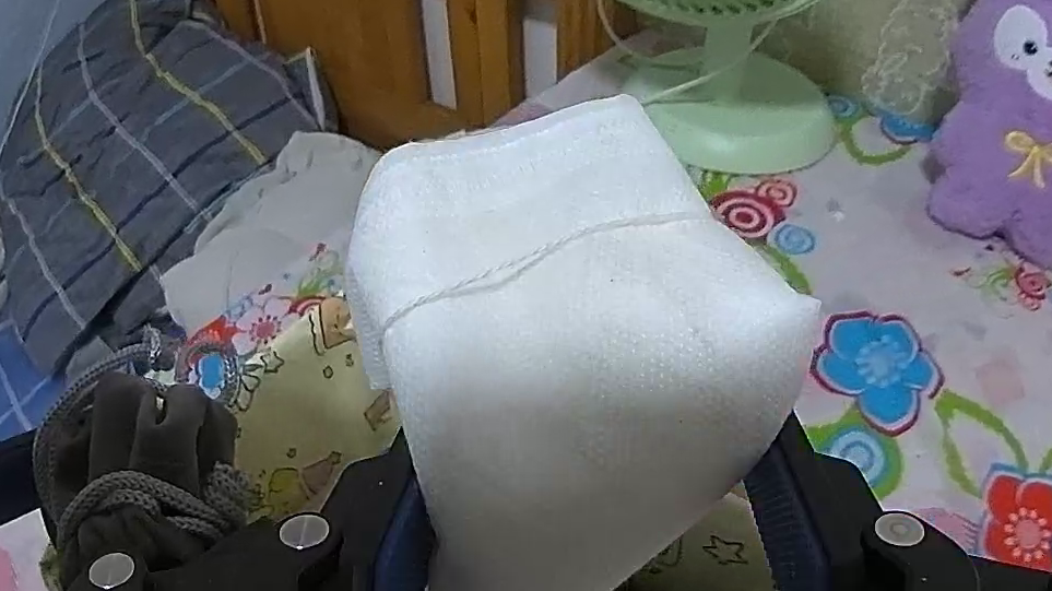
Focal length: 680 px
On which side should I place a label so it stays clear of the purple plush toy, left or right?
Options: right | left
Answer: left
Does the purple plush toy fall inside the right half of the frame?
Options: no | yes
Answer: yes
